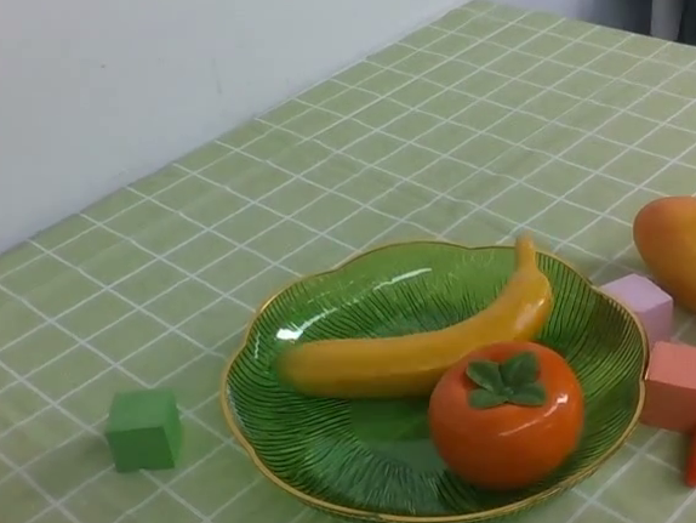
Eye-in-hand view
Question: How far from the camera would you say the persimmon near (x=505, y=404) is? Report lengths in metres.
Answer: 0.584 metres

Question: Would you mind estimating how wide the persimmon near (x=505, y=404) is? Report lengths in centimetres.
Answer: 8.6 centimetres

